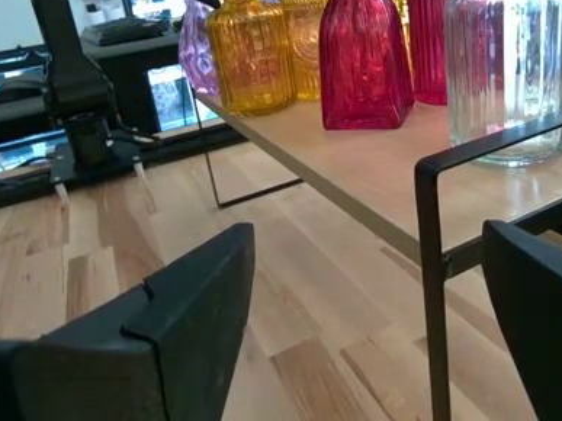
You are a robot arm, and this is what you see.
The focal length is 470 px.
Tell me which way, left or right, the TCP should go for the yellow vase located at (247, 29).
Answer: left
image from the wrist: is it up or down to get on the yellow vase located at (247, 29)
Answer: up
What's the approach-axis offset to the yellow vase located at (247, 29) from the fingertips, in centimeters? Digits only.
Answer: 26.0
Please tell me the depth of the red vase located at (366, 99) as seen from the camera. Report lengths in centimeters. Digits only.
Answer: 29.5
